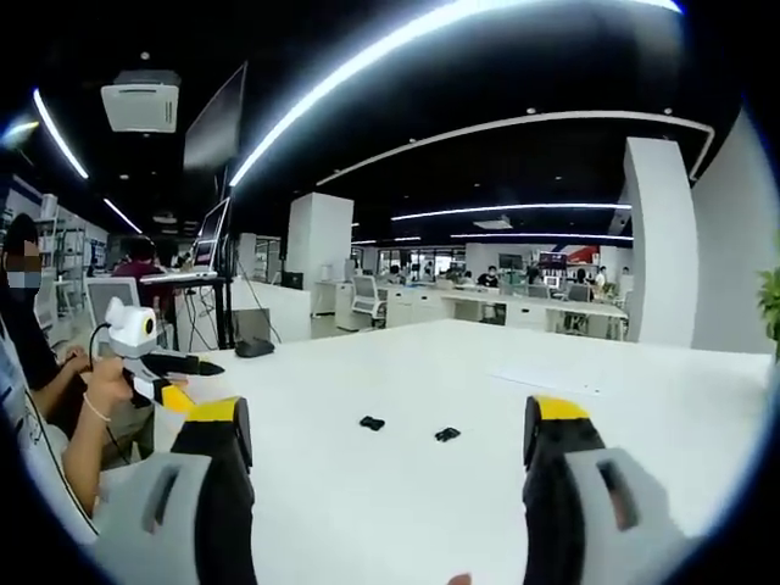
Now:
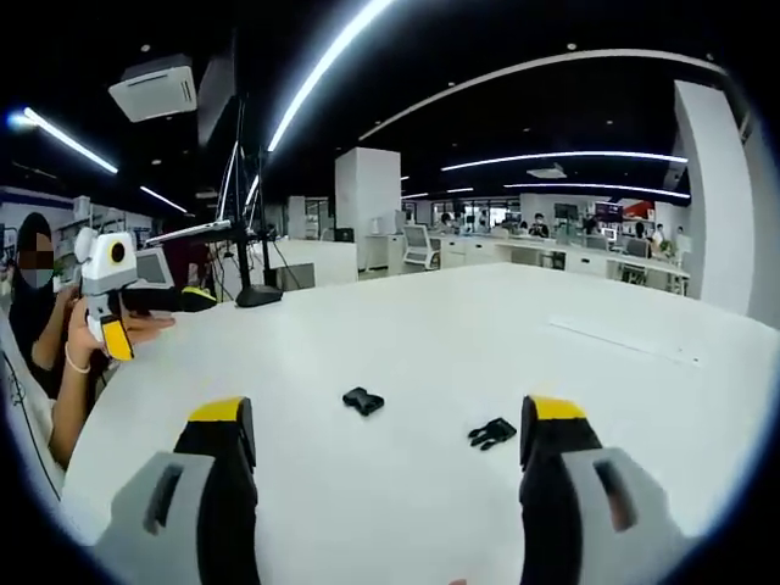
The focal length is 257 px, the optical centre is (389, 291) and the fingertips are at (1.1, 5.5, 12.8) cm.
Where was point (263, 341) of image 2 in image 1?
[266, 387]
